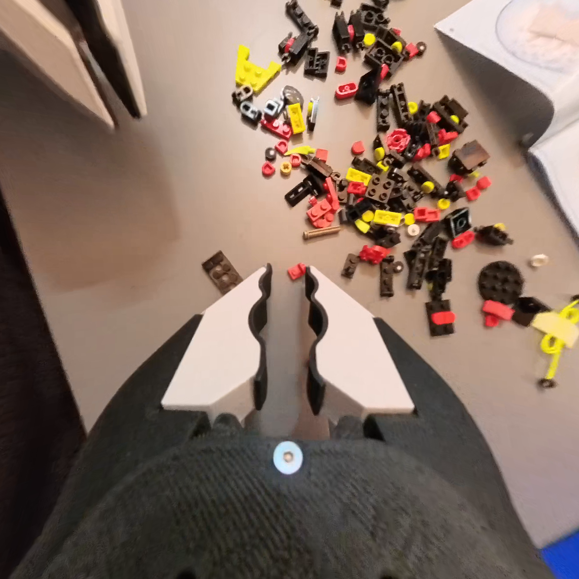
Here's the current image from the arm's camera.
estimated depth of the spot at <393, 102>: 0.175 meters.
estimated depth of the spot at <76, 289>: 0.156 meters.
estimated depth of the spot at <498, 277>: 0.171 meters.
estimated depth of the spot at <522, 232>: 0.179 meters.
